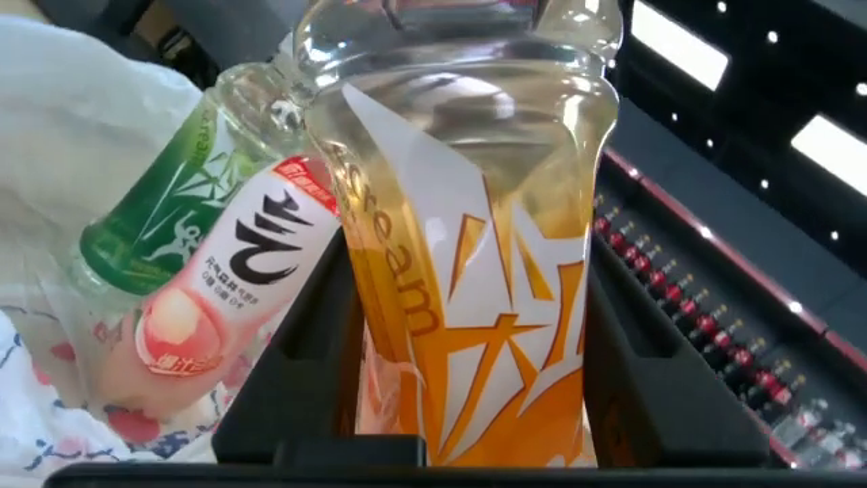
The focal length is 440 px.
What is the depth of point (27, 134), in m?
0.29
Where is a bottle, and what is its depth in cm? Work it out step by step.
Pixel: (191, 327)
Endpoints: (189, 260), (259, 325)
Apparent size = √((259 − 189)² + (325 − 260)²) = 96 px
True size ≈ 5.3 cm
Depth = focal length × true size / apparent size = 440 × 5.3 / 96 = 24.3 cm
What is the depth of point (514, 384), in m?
0.09
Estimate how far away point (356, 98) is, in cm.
8.0
